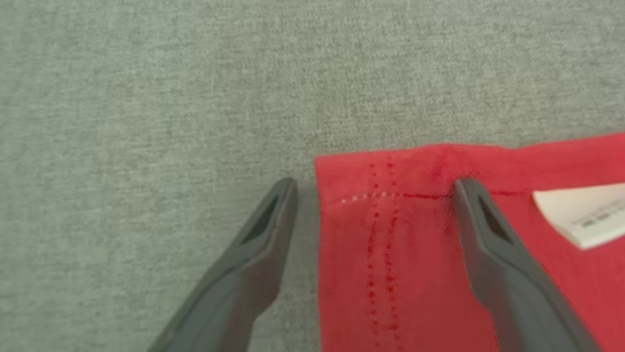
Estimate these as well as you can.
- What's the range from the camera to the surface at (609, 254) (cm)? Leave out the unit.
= 8.9
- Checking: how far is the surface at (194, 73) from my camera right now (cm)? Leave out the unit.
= 11.1
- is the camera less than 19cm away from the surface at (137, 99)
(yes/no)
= yes
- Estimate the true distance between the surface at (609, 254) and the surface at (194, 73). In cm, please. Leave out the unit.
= 11.7
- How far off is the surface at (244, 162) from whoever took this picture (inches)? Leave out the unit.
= 4.0
